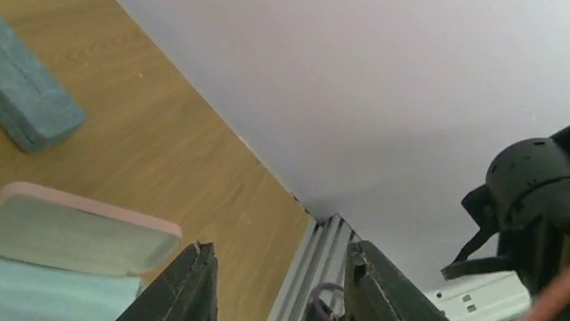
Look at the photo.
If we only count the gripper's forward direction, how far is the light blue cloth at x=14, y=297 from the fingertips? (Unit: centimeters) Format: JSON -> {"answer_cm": 19.5}
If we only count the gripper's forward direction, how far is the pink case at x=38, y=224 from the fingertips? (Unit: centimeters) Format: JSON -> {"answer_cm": 22.1}
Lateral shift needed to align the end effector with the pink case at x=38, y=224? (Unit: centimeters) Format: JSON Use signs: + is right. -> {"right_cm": -19.3}
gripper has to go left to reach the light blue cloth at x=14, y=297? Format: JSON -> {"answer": true}
